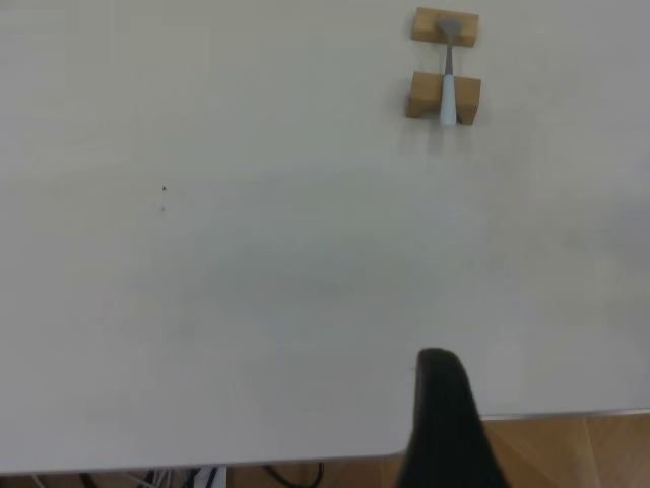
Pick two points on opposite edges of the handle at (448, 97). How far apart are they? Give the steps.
True size ~ 4.7 cm
Endpoints: (448, 74), (448, 125)
Size in pixels = 125 - 74 = 51 px
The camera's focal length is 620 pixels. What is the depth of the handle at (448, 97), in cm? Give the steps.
Depth = focal length * true size / size in pixels = 620 * 4.7 / 51 = 57.1 cm
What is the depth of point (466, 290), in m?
0.50
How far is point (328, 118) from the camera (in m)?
0.57
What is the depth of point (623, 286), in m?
0.50
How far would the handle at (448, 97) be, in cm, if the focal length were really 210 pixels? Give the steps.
Depth = focal length * true size / size in pixels = 210 * 4.7 / 51 = 19.4 cm
